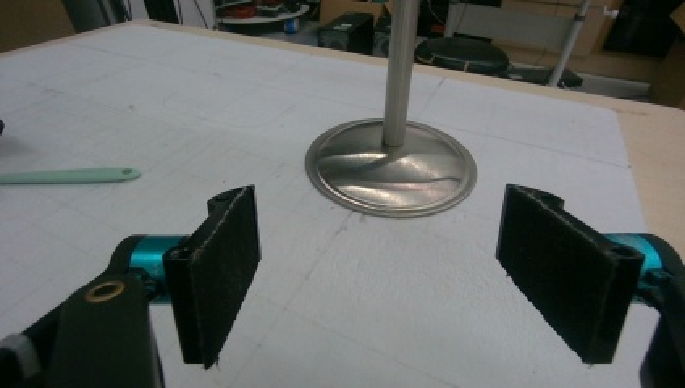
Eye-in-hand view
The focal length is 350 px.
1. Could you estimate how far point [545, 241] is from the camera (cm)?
About 8.2 centimetres from the camera.
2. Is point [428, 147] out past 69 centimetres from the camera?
No
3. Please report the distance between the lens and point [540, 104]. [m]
Roughly 0.403 metres from the viewpoint.
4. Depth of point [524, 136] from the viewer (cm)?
Somewhere near 34.7 centimetres.
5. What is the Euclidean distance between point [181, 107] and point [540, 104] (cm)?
That's roughly 40.8 centimetres.
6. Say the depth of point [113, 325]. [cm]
Looks like 5.4 centimetres.
